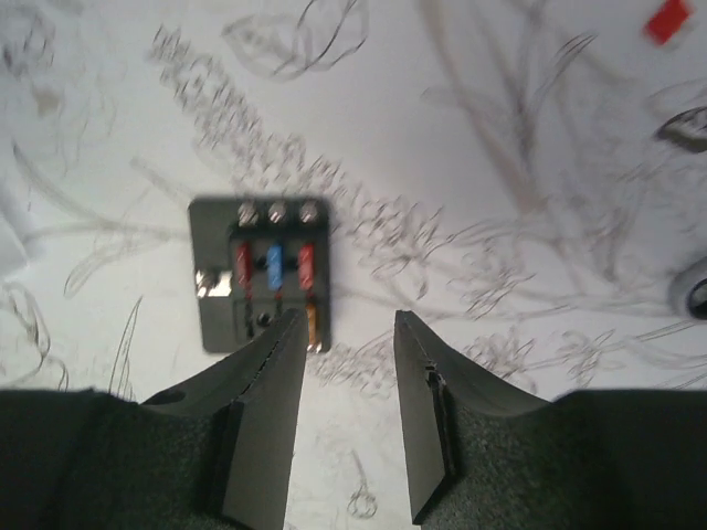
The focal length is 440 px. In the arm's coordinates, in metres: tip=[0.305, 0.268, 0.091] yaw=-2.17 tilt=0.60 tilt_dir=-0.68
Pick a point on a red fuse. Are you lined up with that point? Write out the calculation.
Red fuse: at (305, 260)
Spot straight below the gripper: (338, 257)
Error right in the picture ≈ -0.016 m
Error up in the picture ≈ 0.005 m
Picture right, in the arm's axes = (cos(yaw), sin(yaw)) = (cos(-2.17), sin(-2.17)) = (-0.564, -0.826)
Picture up, in the arm's axes = (-sin(yaw), cos(yaw)) = (0.826, -0.564)
Move = error right * picture right + error up * picture up = -0.016 * (-0.564, -0.826) + 0.005 * (0.826, -0.564) = (0.013, 0.010) m
Goal = tip + move = (0.305, 0.268) + (0.013, 0.010) = (0.318, 0.278) m
Length of the move = sqrt(0.013^2 + 0.010^2) = 0.016 m
Lined up (within 0.02 m)? 0.016 < 0.02, so yes
